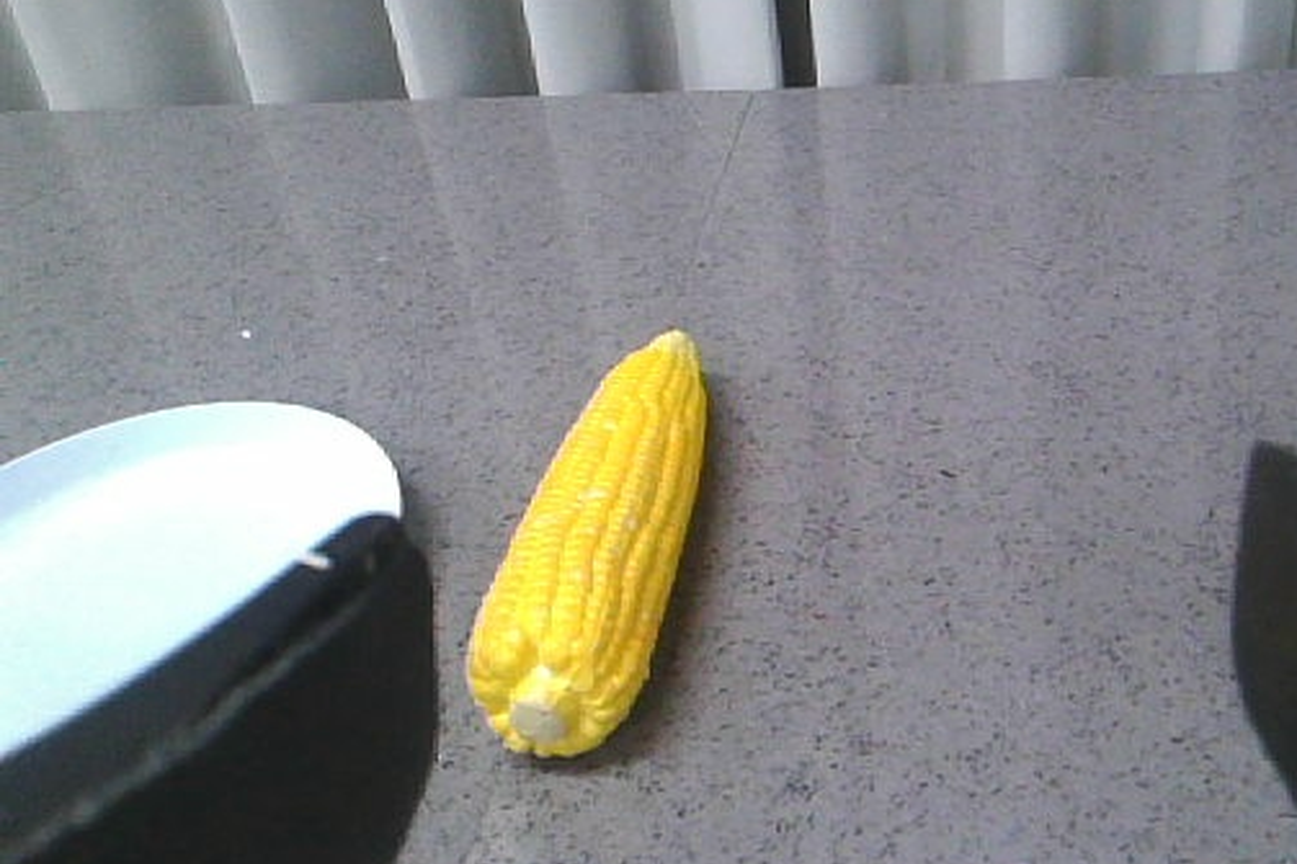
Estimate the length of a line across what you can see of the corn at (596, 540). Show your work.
Actual size ≈ 4.8 cm
Opposite edges: (521, 520), (675, 562)
Size in the image = √((675 - 521)² + (562 - 520)²) = 160 px
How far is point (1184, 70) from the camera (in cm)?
76.8
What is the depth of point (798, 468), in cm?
46.2
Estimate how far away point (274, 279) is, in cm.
61.6
